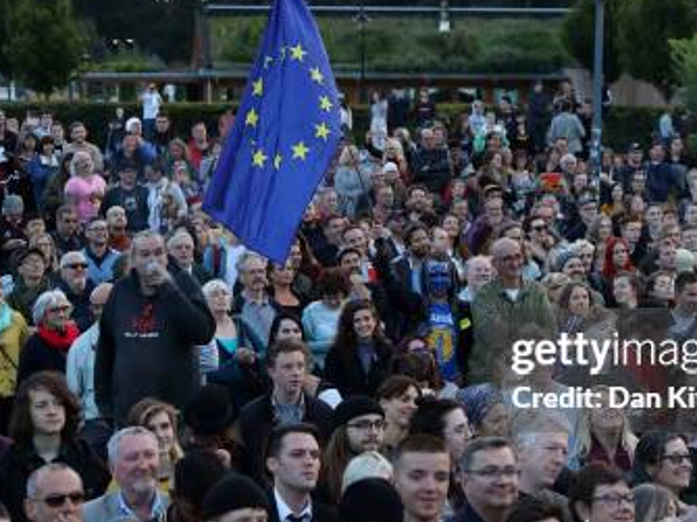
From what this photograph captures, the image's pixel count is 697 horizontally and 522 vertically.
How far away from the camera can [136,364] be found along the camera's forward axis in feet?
40.4

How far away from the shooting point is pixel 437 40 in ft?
215

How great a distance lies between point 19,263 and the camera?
53.5 ft

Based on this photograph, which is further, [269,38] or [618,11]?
[618,11]

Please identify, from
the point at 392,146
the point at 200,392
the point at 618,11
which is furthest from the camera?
the point at 618,11

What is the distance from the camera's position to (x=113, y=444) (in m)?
9.27

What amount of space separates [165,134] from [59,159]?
19.3 ft

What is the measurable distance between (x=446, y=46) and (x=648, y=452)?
56124 mm

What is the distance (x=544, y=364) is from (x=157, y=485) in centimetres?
354

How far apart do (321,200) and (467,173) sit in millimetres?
6288

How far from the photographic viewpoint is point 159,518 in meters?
9.05

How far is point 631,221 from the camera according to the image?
64.8 ft

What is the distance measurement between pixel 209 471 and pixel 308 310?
18.4 ft

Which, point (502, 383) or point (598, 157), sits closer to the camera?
point (502, 383)

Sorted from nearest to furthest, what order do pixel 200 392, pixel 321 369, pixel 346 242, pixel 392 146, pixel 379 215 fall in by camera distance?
pixel 200 392
pixel 321 369
pixel 346 242
pixel 379 215
pixel 392 146

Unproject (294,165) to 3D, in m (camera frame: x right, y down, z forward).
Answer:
(-0.32, -0.56, 13.87)

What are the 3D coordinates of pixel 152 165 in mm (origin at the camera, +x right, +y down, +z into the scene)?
(-1864, -912, 22557)

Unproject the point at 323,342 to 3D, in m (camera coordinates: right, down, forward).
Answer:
(-0.15, 0.49, 14.17)

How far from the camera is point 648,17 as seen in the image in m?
55.0

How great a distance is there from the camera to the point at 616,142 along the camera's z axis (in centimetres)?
4558

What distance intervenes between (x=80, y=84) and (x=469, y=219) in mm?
49022

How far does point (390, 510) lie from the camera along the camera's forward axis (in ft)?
25.9

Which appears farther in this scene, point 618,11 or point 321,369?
point 618,11
